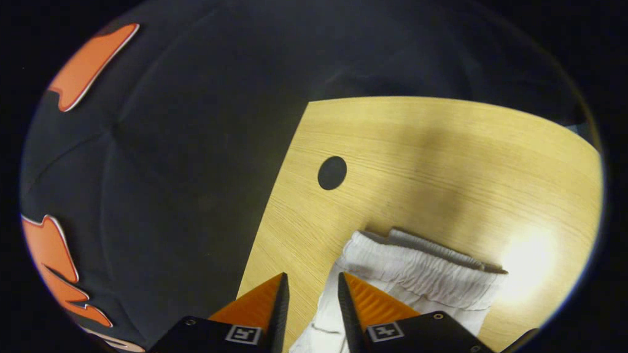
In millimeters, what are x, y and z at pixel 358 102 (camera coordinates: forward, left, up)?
(258, -64, 120)

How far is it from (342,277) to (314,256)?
0.11 meters

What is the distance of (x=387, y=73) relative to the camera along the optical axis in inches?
16.43

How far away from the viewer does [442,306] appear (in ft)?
0.29

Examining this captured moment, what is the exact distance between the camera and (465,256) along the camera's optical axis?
106mm

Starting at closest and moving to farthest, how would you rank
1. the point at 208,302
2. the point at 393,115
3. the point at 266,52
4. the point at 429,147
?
the point at 429,147, the point at 393,115, the point at 266,52, the point at 208,302

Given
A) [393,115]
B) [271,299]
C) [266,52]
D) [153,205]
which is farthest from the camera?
[266,52]

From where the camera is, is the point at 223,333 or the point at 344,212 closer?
the point at 223,333

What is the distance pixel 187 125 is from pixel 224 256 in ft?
1.17

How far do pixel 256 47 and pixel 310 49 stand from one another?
146 millimetres

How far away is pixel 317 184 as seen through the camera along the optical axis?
0.864ft

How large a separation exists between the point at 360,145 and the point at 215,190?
29.7cm

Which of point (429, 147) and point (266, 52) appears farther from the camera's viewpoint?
point (266, 52)

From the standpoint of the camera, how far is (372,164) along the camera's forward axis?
207 mm

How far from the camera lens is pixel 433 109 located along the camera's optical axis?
171 millimetres

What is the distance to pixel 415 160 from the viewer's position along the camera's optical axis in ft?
0.56

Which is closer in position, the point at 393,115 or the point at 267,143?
the point at 393,115

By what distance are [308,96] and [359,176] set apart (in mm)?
325

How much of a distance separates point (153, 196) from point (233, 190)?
0.567ft

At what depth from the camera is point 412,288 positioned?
114 millimetres

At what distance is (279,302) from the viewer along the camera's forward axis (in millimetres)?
88

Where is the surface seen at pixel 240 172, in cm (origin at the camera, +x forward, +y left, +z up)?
(39.4, 15.3, 1.2)

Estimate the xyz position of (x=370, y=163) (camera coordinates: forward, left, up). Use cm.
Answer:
(20.9, -6.2, 1.7)
